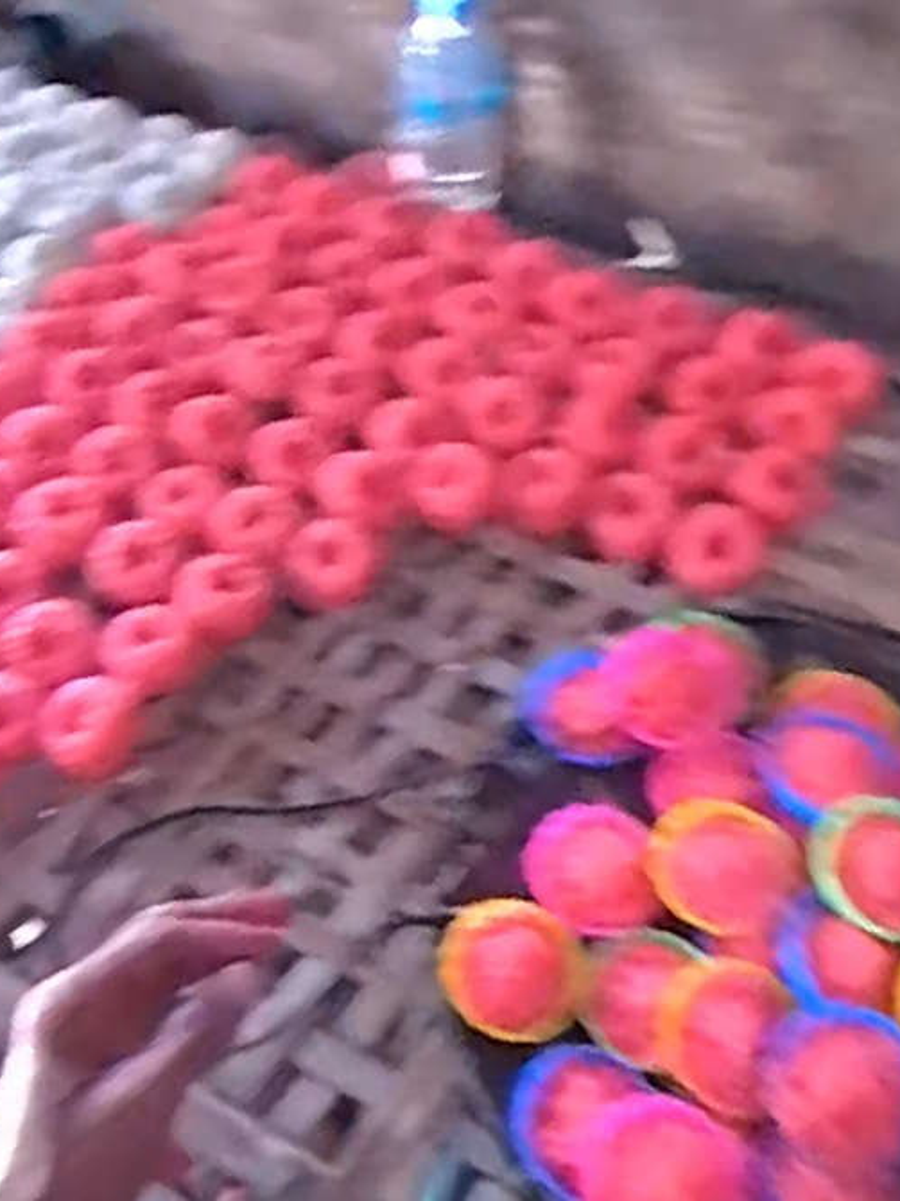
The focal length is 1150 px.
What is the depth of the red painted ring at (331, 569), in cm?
67.2
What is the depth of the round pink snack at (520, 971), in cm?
53.0
